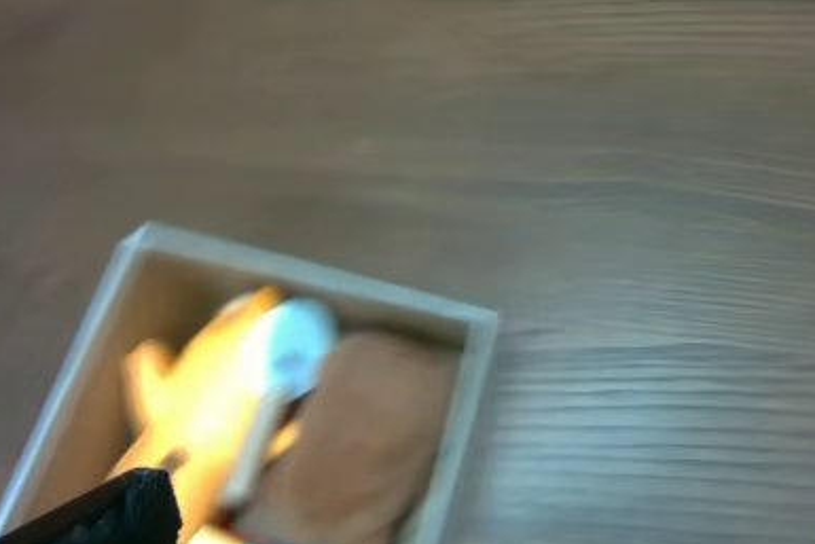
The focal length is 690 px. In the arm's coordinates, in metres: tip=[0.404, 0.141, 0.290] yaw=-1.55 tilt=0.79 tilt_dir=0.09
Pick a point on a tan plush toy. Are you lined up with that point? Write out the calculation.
Tan plush toy: at (339, 490)
Going straight down, the gripper lands at: (529, 512)
Gap right in the image ≈ -0.083 m
Gap up in the image ≈ 0.008 m
Image right, in the arm's axes = (cos(yaw), sin(yaw)) = (cos(-1.55), sin(-1.55)) = (0.021, -1.000)
Image up, in the arm's axes = (-sin(yaw), cos(yaw)) = (1.000, 0.021)
Move = gap right × image right + gap up × image up = -0.083 × (0.021, -1.000) + 0.008 × (1.000, 0.021) = (0.006, 0.083) m
New position = tip + move = (0.404, 0.141) + (0.006, 0.083) = (0.410, 0.224) m
Distance to move = √(0.006² + 0.083²) = 0.083 m
Lined up (within 0.02 m)? 0.083 ≥ 0.02, so no
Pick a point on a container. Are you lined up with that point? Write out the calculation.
Container: at (180, 269)
Going straight down, the gripper lands at: (529, 512)
Gap right in the image ≈ -0.186 m
Gap up in the image ≈ 0.121 m
Image right, in the arm's axes = (cos(yaw), sin(yaw)) = (cos(-1.55), sin(-1.55)) = (0.021, -1.000)
Image up, in the arm's axes = (-sin(yaw), cos(yaw)) = (1.000, 0.021)
Move = gap right × image right + gap up × image up = -0.186 × (0.021, -1.000) + 0.121 × (1.000, 0.021) = (0.117, 0.189) m
New position = tip + move = (0.404, 0.141) + (0.117, 0.189) = (0.521, 0.330) m
Distance to move = √(0.117² + 0.189²) = 0.222 m
Lined up (within 0.02 m)? 0.222 ≥ 0.02, so no
